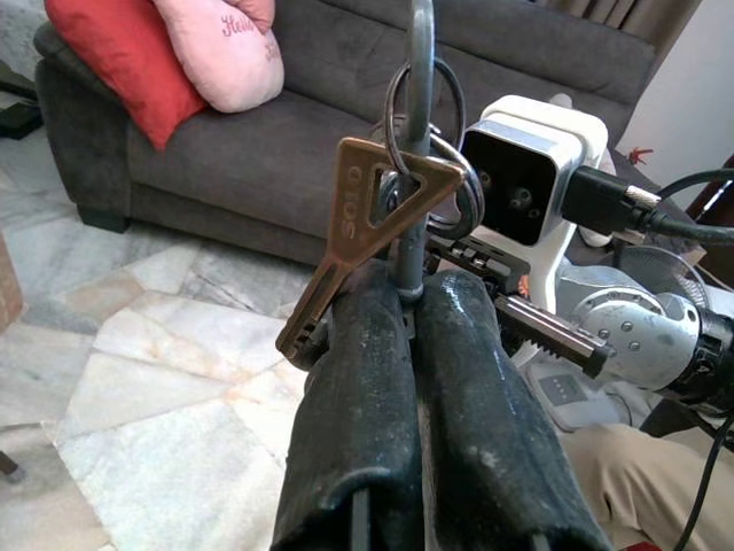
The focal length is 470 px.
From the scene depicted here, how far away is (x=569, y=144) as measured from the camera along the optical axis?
167 mm

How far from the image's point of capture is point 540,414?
0.07m

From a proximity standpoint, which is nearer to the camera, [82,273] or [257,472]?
[257,472]

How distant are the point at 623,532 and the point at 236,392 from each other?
825 millimetres

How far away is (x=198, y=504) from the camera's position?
91.1 cm

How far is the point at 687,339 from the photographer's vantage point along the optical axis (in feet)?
0.84

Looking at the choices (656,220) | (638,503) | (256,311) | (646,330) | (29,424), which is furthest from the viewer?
(256,311)

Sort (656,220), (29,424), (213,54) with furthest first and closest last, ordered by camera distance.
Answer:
(213,54), (29,424), (656,220)

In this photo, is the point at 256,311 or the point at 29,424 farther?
the point at 256,311

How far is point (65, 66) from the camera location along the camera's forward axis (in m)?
1.08

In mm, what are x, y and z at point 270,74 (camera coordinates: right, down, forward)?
(-289, -576, 1323)

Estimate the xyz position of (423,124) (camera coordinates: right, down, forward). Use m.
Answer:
(0.009, -0.026, 0.079)

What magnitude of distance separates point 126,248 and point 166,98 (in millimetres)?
481

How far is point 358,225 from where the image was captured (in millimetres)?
90

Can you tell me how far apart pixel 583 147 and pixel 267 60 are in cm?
130.6

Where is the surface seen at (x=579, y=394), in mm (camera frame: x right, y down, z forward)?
(683, 388, 1522)

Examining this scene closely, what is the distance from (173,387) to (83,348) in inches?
9.28

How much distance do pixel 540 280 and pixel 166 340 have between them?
44.99 inches

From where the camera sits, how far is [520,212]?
176mm

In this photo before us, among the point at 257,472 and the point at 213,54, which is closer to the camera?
the point at 257,472

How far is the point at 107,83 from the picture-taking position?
3.573ft

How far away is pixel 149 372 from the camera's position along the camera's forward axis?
1.09 meters

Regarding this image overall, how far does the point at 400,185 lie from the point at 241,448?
1.05m
